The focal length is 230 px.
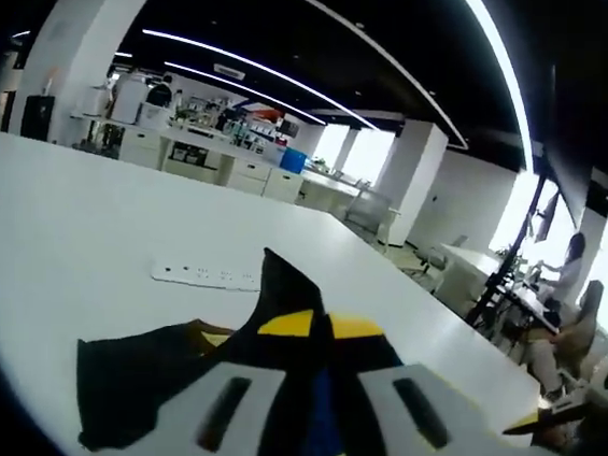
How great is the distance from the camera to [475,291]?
5.953 feet

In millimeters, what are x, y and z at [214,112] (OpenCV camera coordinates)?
(-2269, -2836, 4836)

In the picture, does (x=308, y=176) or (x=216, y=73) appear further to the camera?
(x=216, y=73)

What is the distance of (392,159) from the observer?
4019 mm

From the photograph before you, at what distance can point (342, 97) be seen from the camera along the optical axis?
445.7 centimetres

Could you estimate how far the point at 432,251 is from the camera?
270.2cm

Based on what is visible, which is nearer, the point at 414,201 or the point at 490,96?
the point at 490,96

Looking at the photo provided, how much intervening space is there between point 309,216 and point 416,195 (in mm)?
3541

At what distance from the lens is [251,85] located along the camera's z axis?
504.6 cm

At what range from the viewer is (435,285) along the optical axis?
2.255 m

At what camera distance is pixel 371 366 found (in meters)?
0.070

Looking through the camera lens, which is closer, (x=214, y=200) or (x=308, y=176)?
(x=214, y=200)

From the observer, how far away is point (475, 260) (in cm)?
189.6

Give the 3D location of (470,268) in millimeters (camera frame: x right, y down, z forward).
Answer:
(1456, 373, 1590)

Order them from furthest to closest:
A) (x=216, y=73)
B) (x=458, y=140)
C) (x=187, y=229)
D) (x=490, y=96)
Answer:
(x=216, y=73)
(x=458, y=140)
(x=490, y=96)
(x=187, y=229)

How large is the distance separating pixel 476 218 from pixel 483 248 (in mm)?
601

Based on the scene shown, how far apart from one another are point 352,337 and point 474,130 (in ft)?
14.878

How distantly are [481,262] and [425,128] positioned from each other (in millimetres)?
2690

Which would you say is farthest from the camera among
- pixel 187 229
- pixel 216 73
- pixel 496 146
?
pixel 216 73

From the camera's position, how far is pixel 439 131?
340.9 cm

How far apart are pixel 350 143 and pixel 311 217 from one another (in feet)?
15.940

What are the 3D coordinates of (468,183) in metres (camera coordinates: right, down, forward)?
(3.263, -0.868, 3.607)

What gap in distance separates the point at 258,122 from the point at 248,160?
3.838 metres
